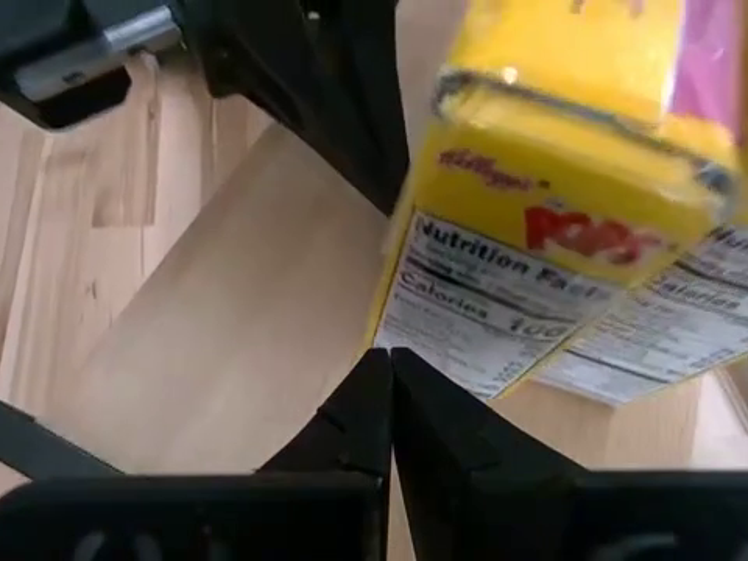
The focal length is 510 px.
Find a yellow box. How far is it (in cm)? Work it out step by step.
Location: (571, 184)
Edge pixels: (426, 144), (703, 237)
Size in pixels = sqrt((703 - 426)^2 + (237 - 144)^2) = 292 px
Real size: about 4.3 cm
Depth = focal length * real size / size in pixels = 510 * 4.3 / 292 = 7.5 cm
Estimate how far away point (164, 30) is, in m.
0.152
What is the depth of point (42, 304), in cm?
33.0
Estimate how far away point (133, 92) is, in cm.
42.3
